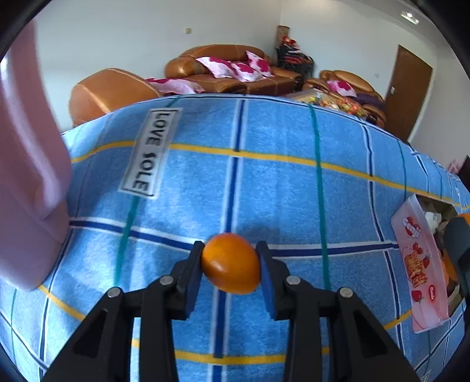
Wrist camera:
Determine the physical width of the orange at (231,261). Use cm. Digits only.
3.3

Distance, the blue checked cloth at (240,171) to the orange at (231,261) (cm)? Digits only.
7.8

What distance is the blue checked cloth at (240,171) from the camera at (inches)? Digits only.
5.8

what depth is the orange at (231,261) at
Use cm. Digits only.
9.5

